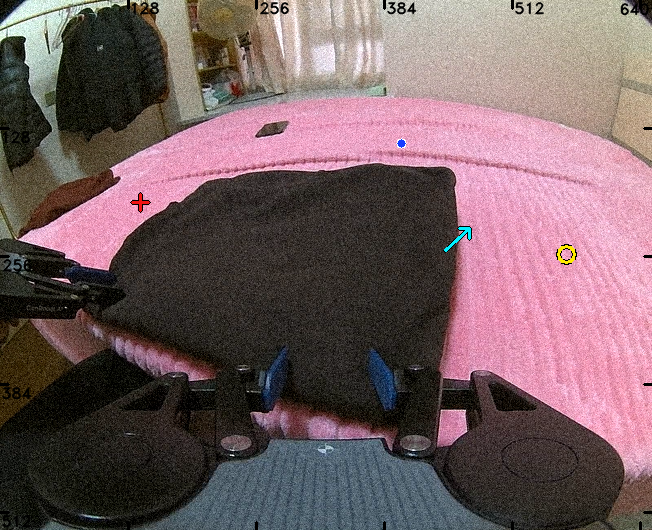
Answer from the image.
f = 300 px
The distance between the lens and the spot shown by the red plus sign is 50.6 centimetres.
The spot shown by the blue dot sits 58.1 centimetres from the camera.
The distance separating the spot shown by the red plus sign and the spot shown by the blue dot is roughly 54.8 centimetres.
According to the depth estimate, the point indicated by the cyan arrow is 31.1 centimetres from the camera.
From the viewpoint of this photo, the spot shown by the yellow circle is 26.8 centimetres away.
